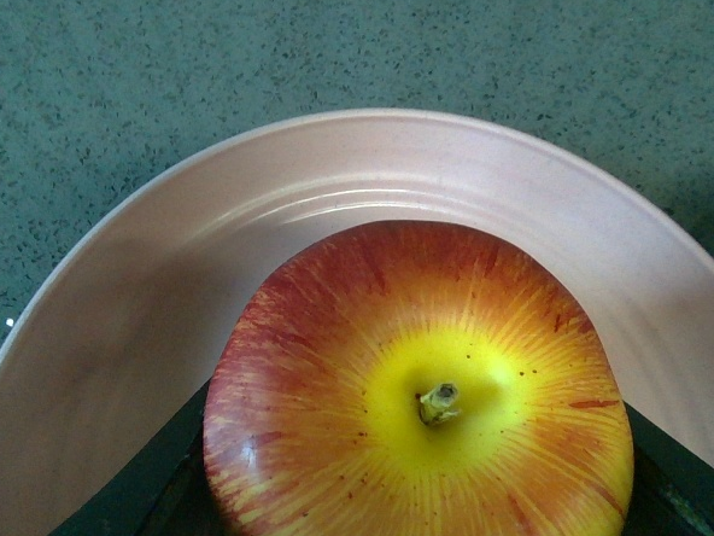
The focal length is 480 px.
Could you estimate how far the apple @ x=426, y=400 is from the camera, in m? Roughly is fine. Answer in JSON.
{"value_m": 0.07}
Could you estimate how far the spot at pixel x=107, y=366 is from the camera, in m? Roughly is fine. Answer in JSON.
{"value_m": 0.12}
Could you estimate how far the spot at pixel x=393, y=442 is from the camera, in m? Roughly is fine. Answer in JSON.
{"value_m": 0.07}
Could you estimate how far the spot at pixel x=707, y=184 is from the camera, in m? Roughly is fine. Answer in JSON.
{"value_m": 0.18}
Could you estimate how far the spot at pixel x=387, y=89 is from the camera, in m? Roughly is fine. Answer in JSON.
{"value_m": 0.19}
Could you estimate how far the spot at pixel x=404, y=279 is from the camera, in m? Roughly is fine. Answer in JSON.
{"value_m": 0.07}
